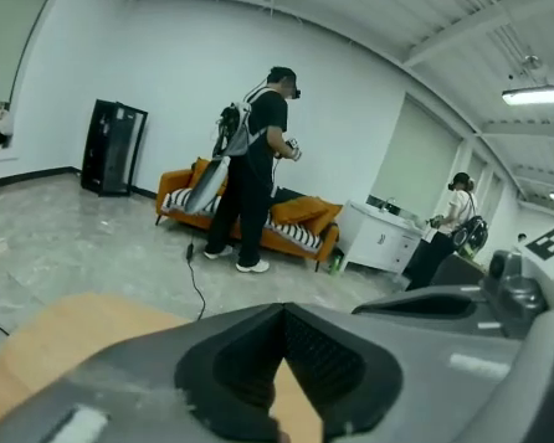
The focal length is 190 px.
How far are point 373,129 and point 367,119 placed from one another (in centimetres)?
14.7

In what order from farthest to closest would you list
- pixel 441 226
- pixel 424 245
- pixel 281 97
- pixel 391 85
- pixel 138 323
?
pixel 424 245
pixel 391 85
pixel 441 226
pixel 281 97
pixel 138 323

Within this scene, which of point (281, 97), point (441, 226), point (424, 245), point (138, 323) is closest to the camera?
point (138, 323)

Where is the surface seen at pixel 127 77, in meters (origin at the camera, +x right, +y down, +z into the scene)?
(-1.815, -1.707, 1.543)

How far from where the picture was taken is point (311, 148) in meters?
2.04

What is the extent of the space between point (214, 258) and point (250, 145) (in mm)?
947

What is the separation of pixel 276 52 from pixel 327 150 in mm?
1280

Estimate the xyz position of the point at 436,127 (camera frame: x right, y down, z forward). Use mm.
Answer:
(2416, -1400, 2123)

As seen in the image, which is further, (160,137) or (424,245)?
(424,245)

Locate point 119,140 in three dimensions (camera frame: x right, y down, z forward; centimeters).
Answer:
(-171.5, -85.7, 159.1)

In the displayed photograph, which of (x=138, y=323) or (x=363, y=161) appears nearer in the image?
(x=138, y=323)

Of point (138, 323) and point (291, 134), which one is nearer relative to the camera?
point (138, 323)

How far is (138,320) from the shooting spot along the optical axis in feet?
1.26

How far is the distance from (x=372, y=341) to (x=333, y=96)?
7.869 ft

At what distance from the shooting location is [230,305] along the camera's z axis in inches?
43.89

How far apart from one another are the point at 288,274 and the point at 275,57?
2301 mm

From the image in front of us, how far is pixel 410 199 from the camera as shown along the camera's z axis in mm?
2476

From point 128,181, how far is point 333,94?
261.0cm

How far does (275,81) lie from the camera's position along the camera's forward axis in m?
1.15

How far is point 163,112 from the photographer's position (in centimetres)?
176.1

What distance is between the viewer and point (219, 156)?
120.4cm

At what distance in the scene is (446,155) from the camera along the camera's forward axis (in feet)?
7.50

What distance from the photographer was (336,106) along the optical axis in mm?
1889
